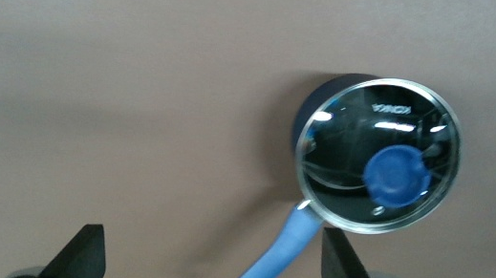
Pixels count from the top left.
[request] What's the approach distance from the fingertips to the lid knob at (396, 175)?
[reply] about 7.0 in
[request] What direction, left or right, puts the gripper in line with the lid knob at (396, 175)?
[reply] right
